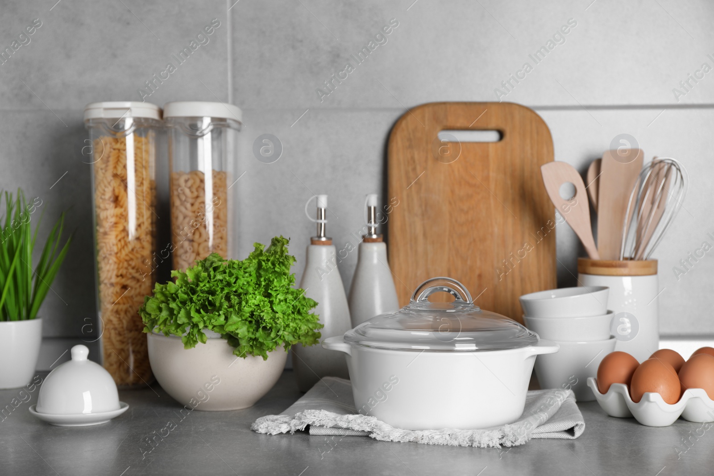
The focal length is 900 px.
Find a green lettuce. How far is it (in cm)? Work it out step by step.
Pixel: (235, 303)
Edges: (141, 306), (316, 302)
Apparent span = √((316 − 141)² + (306 − 302)²) = 175 px
True span ≈ 18.6 cm
Depth = focal length × true span / apparent span = 900 × 18.6 / 175 = 95.7 cm
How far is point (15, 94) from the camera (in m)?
1.24
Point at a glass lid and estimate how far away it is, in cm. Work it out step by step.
Pixel: (442, 324)
Edges: (348, 331), (537, 337)
Apparent span = √((537 − 348)² + (337 − 331)²) = 189 px
True span ≈ 19.1 cm
Depth = focal length × true span / apparent span = 900 × 19.1 / 189 = 91.0 cm
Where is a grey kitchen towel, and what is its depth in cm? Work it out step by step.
Pixel: (348, 422)
Edges: (256, 420), (582, 422)
Apparent span = √((582 − 256)² + (422 − 420)²) = 326 px
True span ≈ 32.8 cm
Depth = focal length × true span / apparent span = 900 × 32.8 / 326 = 90.6 cm
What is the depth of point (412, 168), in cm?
120.9
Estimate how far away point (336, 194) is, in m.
1.24
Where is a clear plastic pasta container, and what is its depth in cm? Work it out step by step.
Pixel: (123, 229)
Edges: (123, 103), (125, 386)
Apparent span = √((125 − 123)² + (386 − 103)²) = 283 px
True span ≈ 34.6 cm
Depth = focal length × true span / apparent span = 900 × 34.6 / 283 = 110.0 cm
